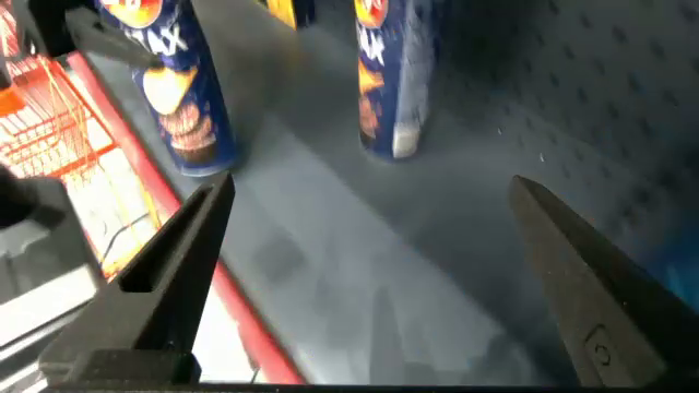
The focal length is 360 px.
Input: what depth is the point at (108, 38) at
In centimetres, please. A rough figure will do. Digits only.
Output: 28
